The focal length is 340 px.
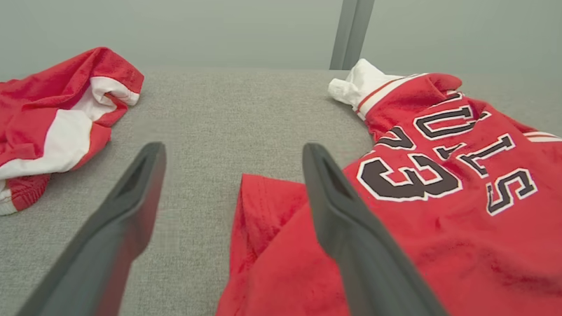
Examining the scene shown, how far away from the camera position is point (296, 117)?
35.8 centimetres

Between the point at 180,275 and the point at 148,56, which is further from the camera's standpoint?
the point at 148,56

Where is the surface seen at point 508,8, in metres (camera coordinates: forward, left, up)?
(0.721, -0.443, 0.295)

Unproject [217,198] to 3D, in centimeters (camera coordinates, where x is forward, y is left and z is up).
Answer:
(25.8, 4.8, -3.1)

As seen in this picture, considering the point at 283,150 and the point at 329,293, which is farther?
the point at 283,150

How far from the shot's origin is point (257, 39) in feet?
2.27

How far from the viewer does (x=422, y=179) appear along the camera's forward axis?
0.864 feet

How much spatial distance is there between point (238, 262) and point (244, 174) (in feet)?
0.22

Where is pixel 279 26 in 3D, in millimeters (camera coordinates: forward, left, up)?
(683, 3, 263)

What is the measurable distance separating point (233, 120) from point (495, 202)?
0.22 m

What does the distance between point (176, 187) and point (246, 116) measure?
11.8 centimetres

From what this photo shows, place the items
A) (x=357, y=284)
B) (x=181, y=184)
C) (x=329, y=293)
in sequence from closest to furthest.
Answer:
(x=357, y=284) < (x=329, y=293) < (x=181, y=184)

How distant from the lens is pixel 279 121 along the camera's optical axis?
348mm

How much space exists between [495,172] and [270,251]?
19.0cm

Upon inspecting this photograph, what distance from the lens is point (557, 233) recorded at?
0.810 feet

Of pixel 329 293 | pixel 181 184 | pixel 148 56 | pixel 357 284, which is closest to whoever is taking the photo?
pixel 357 284

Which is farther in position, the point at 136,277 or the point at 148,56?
the point at 148,56

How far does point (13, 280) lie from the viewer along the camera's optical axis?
0.607 ft

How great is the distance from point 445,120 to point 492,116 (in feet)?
0.11

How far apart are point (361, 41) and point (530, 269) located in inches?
22.86

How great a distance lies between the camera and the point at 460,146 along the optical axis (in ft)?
0.97

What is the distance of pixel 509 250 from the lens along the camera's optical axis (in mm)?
224

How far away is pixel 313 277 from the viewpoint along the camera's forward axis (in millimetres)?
192
